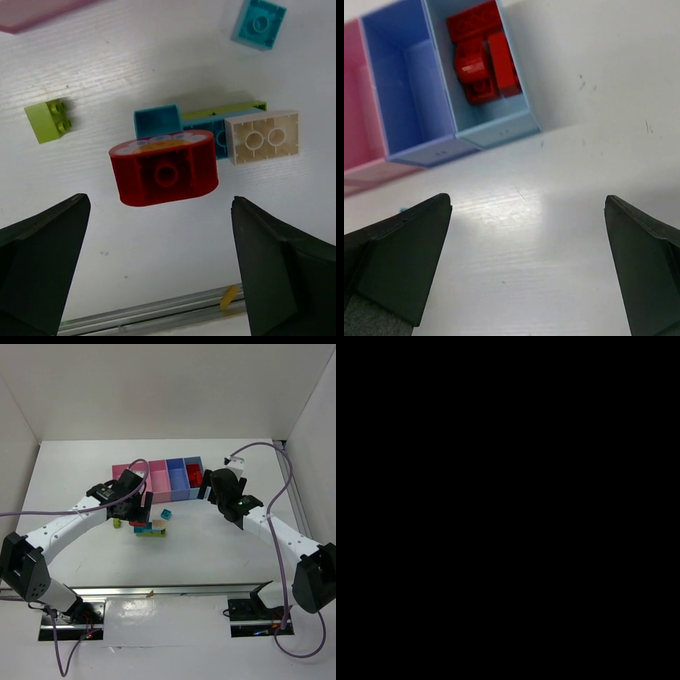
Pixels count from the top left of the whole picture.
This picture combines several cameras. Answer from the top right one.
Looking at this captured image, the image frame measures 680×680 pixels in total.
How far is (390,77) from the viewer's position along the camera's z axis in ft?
1.058

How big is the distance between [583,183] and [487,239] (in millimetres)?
125

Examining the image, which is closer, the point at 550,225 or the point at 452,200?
the point at 550,225

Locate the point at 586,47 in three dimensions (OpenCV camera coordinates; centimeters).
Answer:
(8.7, -14.1, 31.2)

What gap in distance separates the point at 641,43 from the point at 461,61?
0.666 feet

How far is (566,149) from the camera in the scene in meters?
0.305

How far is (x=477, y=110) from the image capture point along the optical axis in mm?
334

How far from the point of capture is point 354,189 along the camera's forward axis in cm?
35.0

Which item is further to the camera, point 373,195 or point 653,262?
point 373,195

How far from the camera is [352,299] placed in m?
0.077

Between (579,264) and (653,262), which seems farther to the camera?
(579,264)

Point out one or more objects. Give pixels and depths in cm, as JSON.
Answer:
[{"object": "light blue bin", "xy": [496, 129], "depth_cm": 26.8}]

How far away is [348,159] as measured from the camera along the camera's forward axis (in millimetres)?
329

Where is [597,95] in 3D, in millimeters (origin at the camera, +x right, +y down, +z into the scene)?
(96, -82, 303)

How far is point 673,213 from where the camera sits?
0.879 ft

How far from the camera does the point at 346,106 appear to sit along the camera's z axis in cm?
35.2

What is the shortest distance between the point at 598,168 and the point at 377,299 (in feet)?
0.816

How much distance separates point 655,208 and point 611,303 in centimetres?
10.8
